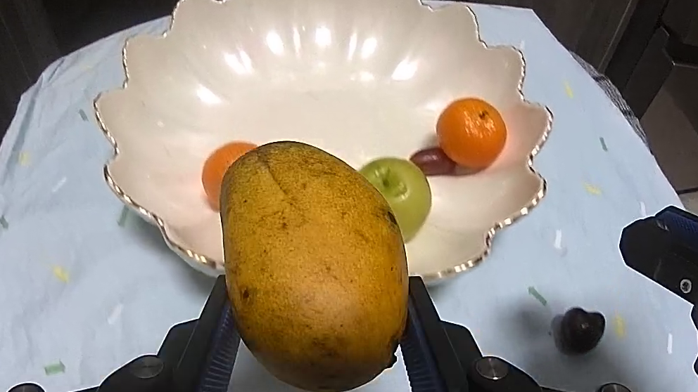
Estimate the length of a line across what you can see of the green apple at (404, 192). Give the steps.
Actual span ≈ 4.2 cm
Edges: (382, 157), (423, 221)
Span in pixels = √((423 - 382)² + (221 - 157)²) = 76 px
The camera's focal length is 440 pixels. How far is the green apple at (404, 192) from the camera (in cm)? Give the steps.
Distance from the camera = focal length · actual span / span in pixels = 440 · 4.2 / 76 = 24.3 cm
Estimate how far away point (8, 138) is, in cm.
30.0
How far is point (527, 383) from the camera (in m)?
0.07
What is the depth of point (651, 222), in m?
0.13
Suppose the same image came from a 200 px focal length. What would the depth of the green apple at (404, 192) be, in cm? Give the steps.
Distance from the camera = focal length · actual span / span in pixels = 200 · 4.2 / 76 = 11.1 cm
